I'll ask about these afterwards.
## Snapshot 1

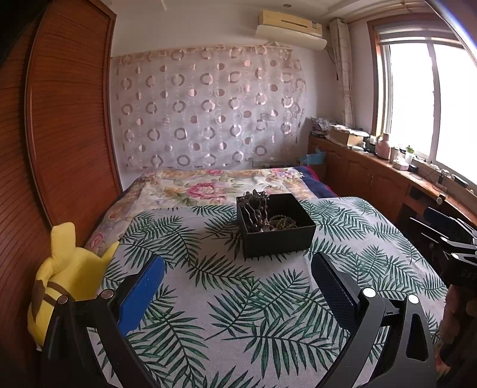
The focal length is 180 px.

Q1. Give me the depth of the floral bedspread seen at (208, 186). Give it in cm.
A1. approximately 127.3 centimeters

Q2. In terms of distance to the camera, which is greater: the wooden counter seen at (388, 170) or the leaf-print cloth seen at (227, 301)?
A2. the wooden counter

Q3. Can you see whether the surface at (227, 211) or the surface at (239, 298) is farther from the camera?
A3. the surface at (227, 211)

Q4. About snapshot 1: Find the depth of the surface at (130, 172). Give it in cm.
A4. approximately 200.5 centimeters

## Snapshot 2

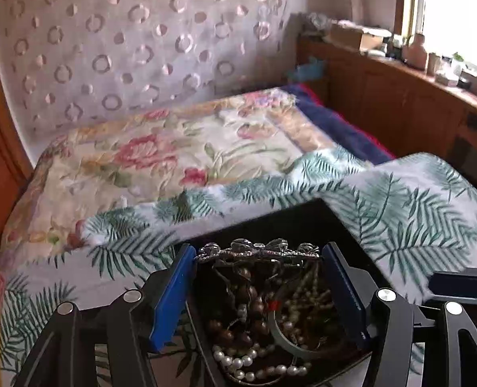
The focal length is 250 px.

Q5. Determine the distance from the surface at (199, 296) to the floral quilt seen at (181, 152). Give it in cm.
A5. approximately 77.7 centimeters

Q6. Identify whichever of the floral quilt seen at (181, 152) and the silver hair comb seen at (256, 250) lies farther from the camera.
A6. the floral quilt

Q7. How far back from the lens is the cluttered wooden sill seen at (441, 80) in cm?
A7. approximately 87.1 centimeters

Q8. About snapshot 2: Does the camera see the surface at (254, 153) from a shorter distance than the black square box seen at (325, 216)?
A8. no

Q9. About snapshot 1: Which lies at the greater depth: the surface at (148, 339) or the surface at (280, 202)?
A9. the surface at (280, 202)

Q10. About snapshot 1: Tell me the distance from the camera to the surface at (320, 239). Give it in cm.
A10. approximately 35.0 centimeters

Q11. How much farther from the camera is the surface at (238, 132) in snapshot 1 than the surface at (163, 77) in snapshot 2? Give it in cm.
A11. 36.8 centimeters

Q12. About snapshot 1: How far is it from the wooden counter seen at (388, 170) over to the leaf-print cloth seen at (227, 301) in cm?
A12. approximately 149.9 centimeters

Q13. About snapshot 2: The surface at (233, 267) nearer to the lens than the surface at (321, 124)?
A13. yes

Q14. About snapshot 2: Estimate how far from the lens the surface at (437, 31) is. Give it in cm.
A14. approximately 103.0 centimeters

